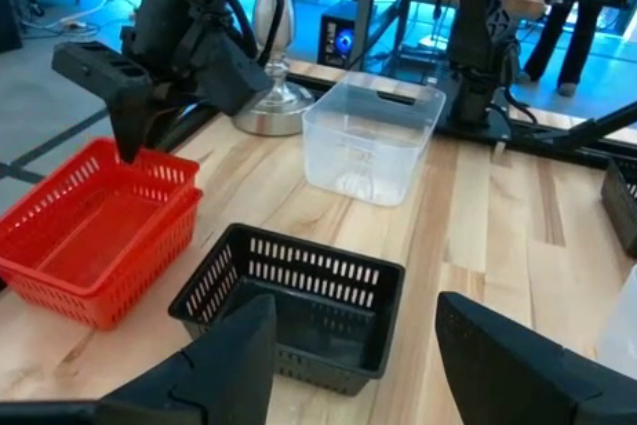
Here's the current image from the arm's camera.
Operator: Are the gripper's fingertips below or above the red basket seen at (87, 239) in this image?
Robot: below
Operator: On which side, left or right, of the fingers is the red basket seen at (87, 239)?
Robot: left
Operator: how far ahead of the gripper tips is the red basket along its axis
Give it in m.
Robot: 0.304 m
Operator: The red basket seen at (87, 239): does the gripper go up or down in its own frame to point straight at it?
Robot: down
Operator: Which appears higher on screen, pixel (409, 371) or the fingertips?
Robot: the fingertips
